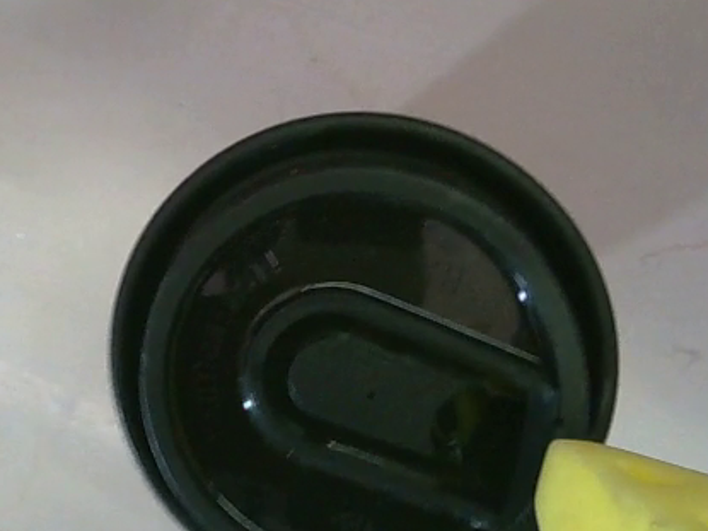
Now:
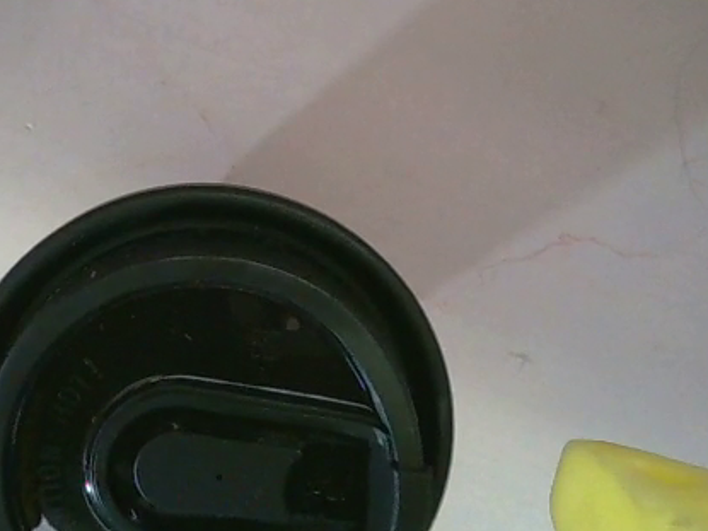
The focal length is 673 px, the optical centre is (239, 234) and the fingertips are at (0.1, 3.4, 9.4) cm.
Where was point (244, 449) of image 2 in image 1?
[401, 372]
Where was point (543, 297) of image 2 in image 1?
out of view
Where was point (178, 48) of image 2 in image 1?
[329, 26]
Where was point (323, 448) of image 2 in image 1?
[481, 388]
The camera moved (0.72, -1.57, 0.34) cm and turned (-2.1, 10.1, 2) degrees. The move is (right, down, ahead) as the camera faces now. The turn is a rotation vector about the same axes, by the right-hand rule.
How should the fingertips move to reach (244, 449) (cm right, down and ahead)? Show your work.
Match in image 1: (401, 372)
Lens distortion: small
With the camera's turn undone = (401, 372) rotated by (2.1, -10.1, -2) degrees = (283, 340)
Disparity in y = 340 − 449 = -109 px
Pixels from centre = 340 − 234 = 106 px
Depth = (focal length × move down − pixels from centre × move ahead) ÷ disparity = (673 × (-1.57) − 106 × 0.34) ÷ (-109) = (-1056.61 − 36.04) ÷ (-109) = -1092.65 ÷ (-109) = 10.0 cm
Right of the camera = (x − centre x) × depth ÷ focal length = (244 − 239) × 10.0 ÷ 673 = 0.1 cm
Down from the camera = (y − centre y) × depth ÷ focal length = (449 − 234) × 10.0 ÷ 673 = 3.2 cm
Offset = (right, down, depth) − fingertips = (0.1, 3.2, 10.0) − (0.1, 3.4, 9.4) = (0.0, -0.2, 0.6) cm
Between the fingers? maybe
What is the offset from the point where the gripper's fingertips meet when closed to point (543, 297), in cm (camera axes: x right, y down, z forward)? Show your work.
Match in image 1: out of view, so can't triangulate
Depth by eye ≈ 21.3 cm
Right of the camera = (x − centre x) × depth ÷ focal length = (543 − 239) × 21.3 ÷ 673 = 9.6 cm
Down from the camera = (y − centre y) × depth ÷ focal length = (297 − 234) × 21.3 ÷ 673 = 2.0 cm
Offset = (right, down, depth) − fingertips = (9.6, 2.0, 21.3) − (0.1, 3.4, 9.4) = (9.5, -1.4, 11.9) cm
Between the fingers? no
